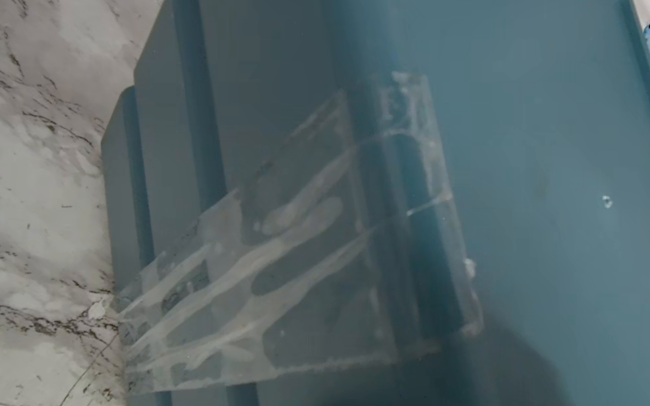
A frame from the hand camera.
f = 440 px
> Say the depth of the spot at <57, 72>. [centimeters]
27.9cm
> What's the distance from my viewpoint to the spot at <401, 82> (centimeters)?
8.1cm
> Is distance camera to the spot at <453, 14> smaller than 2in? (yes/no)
no
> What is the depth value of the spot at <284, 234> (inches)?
4.1in
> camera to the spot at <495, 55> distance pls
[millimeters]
109mm
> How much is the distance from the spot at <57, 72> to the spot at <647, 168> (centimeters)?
29.7cm
